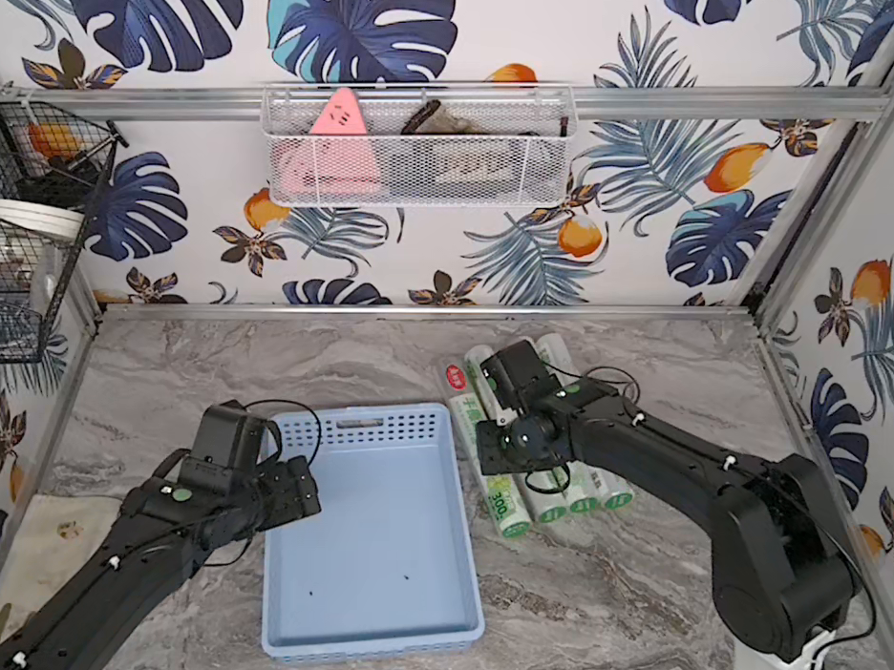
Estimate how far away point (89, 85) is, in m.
0.963
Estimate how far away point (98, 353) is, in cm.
118.3
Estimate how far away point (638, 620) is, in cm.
90.3
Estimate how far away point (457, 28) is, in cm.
91.5
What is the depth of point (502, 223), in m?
1.154
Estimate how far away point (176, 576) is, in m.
0.572
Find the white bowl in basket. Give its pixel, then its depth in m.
(60, 222), 0.826 m
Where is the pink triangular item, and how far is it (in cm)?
(346, 161), 88.8 cm
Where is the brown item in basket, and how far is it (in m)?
(431, 119), 0.922 m
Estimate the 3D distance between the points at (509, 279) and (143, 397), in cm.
64.3
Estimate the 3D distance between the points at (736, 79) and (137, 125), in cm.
82.5
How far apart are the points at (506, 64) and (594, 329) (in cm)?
46.9
